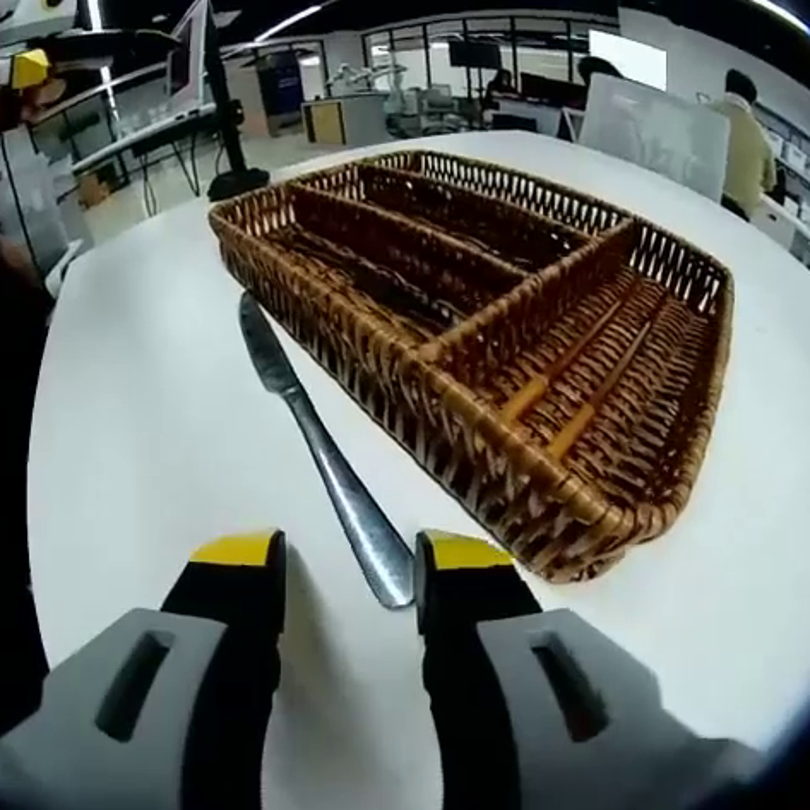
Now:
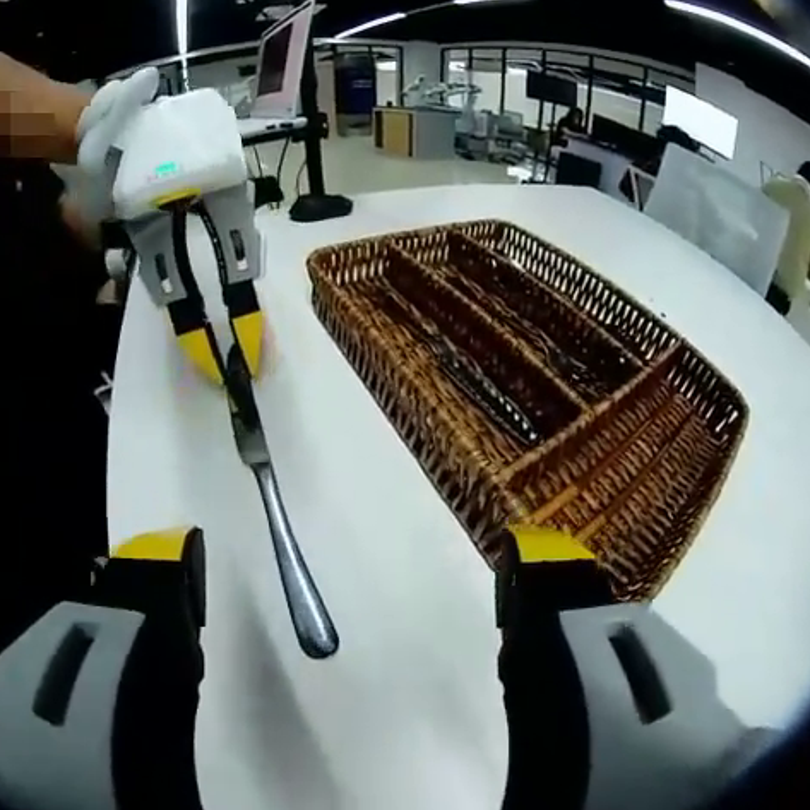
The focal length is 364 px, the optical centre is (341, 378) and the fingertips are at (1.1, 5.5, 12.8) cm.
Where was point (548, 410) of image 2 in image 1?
[486, 297]
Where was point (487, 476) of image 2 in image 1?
[400, 354]
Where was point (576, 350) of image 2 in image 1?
[516, 243]
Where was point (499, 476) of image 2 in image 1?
[417, 352]
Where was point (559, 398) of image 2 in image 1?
[494, 276]
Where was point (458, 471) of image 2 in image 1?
[376, 372]
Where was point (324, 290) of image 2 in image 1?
[230, 238]
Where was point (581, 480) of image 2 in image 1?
[550, 371]
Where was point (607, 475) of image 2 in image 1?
[582, 363]
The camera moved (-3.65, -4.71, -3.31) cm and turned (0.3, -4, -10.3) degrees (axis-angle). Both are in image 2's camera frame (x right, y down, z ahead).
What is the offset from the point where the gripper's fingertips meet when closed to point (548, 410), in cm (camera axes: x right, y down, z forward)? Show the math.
In image 1: (486, 297)
Lens distortion: too large to triangulate
Depth ~ 20.7 cm
Right of the camera ~ 13.4 cm
Down from the camera ~ 2.1 cm
From the fingertips = (right, down, depth) - fingertips = (13.4, 2.1, 20.7) - (1.1, 5.5, 12.8) = (12.3, -3.4, 7.9) cm
Between the fingers? no
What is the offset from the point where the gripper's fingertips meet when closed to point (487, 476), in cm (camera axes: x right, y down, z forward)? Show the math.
In image 1: (400, 354)
Lens distortion: too large to triangulate
Depth ~ 15.2 cm
Right of the camera ~ 6.6 cm
Down from the camera ~ 4.5 cm
From the fingertips = (right, down, depth) - fingertips = (6.6, 4.5, 15.2) - (1.1, 5.5, 12.8) = (5.5, -1.0, 2.4) cm
Between the fingers? no
